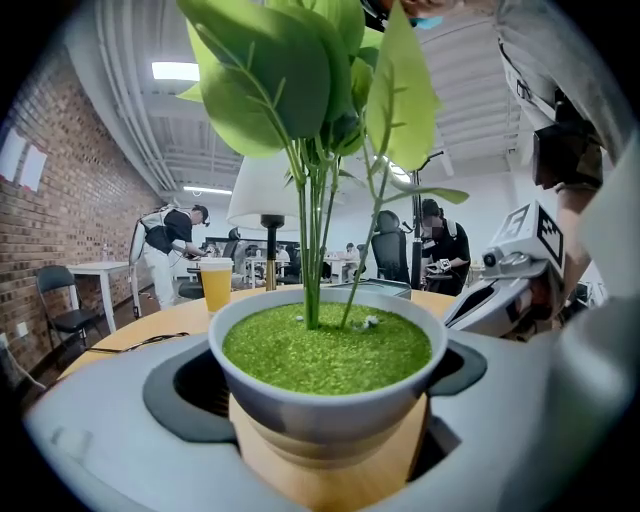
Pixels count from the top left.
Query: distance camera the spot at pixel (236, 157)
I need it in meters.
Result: 2.749 m
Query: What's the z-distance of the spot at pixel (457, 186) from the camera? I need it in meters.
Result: 2.742 m
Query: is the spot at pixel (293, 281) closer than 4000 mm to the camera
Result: yes
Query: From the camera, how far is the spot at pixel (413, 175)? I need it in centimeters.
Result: 74.8 cm
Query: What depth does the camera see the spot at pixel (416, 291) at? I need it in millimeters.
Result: 650 mm
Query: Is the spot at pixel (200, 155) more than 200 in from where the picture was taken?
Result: no
